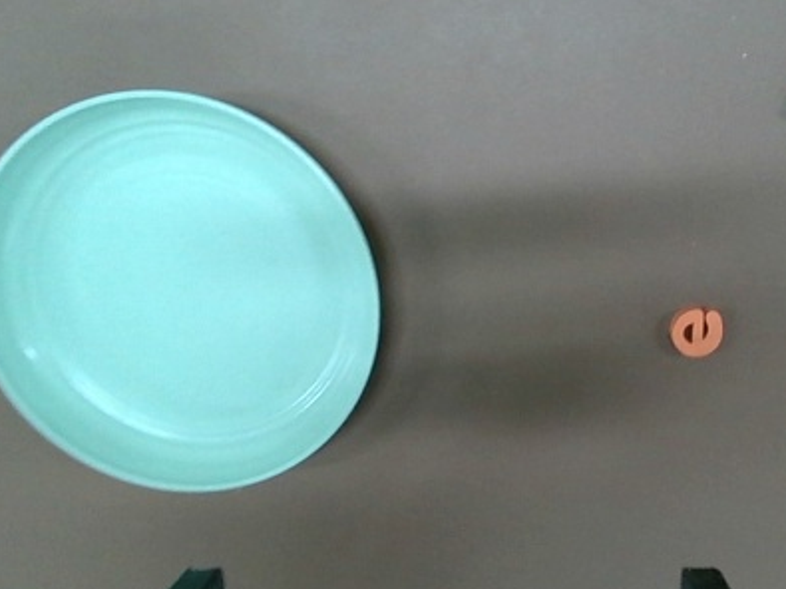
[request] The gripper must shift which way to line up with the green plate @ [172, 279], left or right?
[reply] left
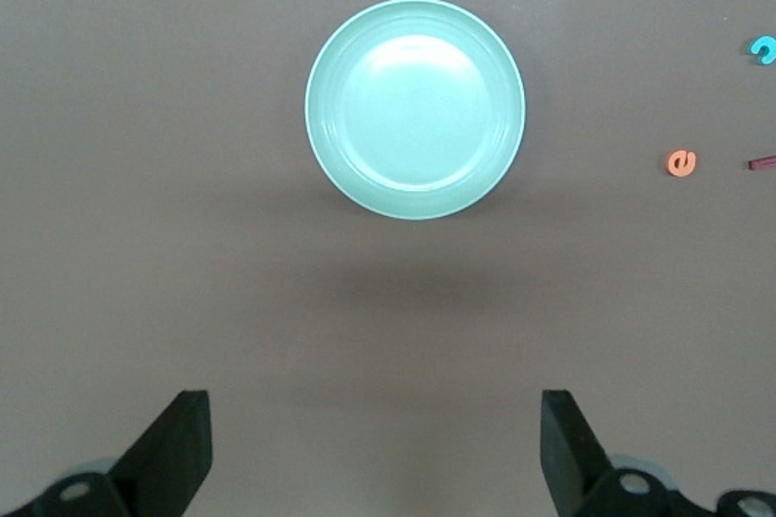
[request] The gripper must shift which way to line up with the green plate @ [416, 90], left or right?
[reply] right
